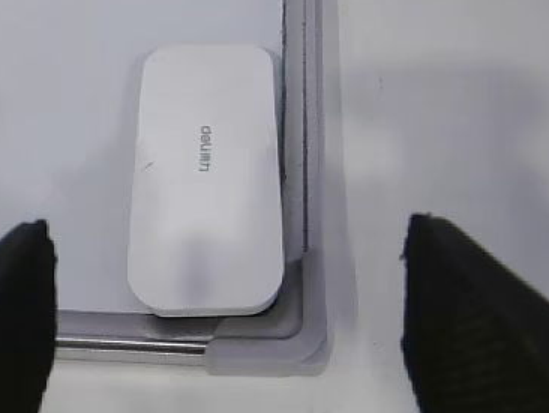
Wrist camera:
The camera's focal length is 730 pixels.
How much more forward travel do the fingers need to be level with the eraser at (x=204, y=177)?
About 18.9 cm along the axis.
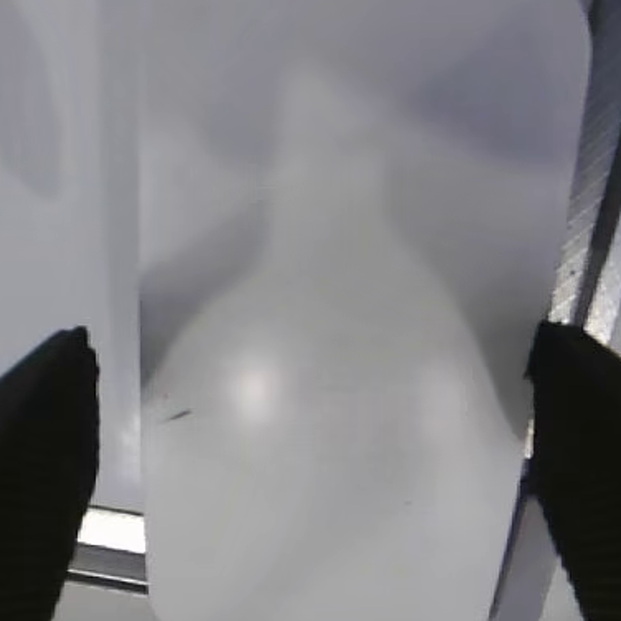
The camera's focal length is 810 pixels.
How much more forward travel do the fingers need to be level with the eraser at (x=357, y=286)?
About 0.9 cm along the axis.
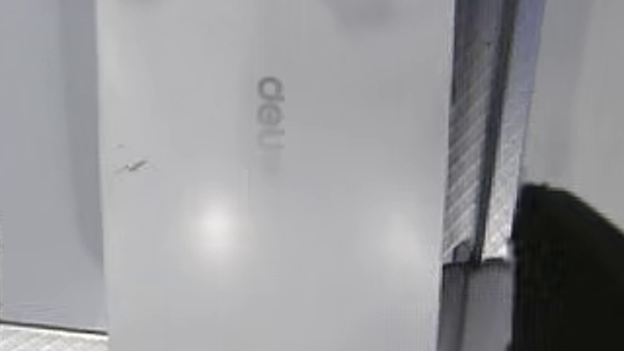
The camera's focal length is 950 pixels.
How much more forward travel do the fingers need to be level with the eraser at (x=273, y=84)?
About 5.7 cm along the axis.
